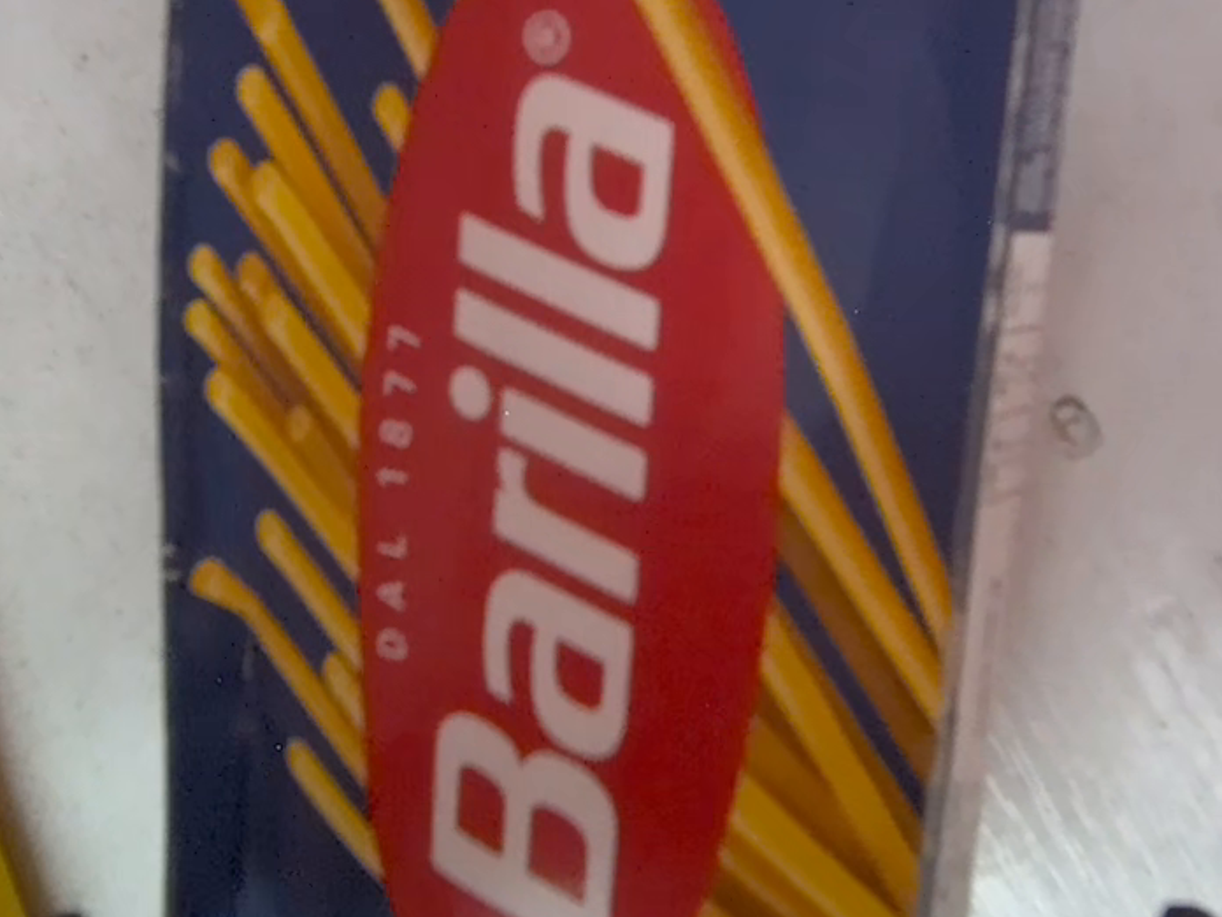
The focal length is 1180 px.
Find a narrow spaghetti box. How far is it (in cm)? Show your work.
Location: (587, 171)
Endpoints: (169, 291), (1028, 320)
Apparent size = √((1028 − 169)² + (320 − 291)²) = 859 px
Physical size ≈ 6.7 cm
Distance from the camera = focal length × physical size ÷ apparent size = 1180 × 6.7 ÷ 859 = 9.2 cm
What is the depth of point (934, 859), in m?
0.088
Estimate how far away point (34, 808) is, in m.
0.144
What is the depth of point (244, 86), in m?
0.093
